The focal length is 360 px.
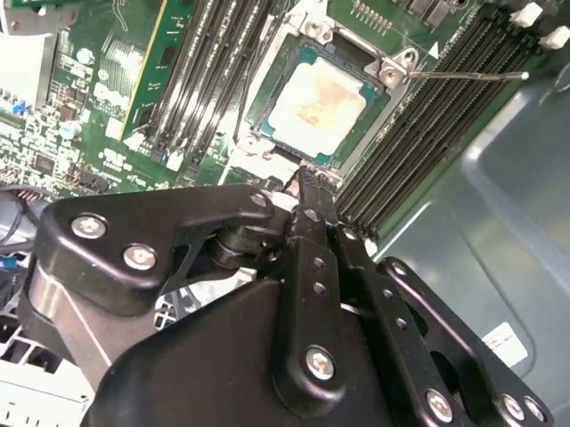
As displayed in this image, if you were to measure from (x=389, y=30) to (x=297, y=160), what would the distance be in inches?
3.29

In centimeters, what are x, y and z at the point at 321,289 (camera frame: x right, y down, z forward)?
(0.9, 1.8, 8.4)

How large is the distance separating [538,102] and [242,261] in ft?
0.58

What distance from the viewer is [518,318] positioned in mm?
141

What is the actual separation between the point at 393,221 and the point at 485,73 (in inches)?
4.00

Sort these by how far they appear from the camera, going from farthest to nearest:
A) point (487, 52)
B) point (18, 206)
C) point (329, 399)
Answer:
point (18, 206) → point (487, 52) → point (329, 399)

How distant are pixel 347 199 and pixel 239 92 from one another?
0.09 metres

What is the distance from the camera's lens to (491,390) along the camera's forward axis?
0.266 feet

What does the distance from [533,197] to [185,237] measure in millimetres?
157

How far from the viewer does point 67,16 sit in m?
0.15

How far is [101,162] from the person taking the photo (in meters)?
0.22

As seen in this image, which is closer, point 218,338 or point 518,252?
point 218,338

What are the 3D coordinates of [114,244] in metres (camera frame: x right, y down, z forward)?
(-0.033, 0.006, 0.069)

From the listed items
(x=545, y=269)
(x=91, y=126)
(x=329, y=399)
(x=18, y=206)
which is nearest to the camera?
(x=329, y=399)

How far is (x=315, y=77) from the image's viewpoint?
18.2 centimetres

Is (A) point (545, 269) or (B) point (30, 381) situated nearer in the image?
(A) point (545, 269)

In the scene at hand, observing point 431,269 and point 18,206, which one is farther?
point 18,206

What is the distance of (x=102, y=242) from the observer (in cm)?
6.8

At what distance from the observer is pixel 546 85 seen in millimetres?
180

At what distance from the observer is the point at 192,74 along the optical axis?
186 millimetres

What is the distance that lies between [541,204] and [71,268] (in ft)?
0.59

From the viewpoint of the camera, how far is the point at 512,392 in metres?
0.08

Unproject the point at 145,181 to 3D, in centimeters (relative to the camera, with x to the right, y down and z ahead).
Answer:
(-8.8, -2.0, 22.6)
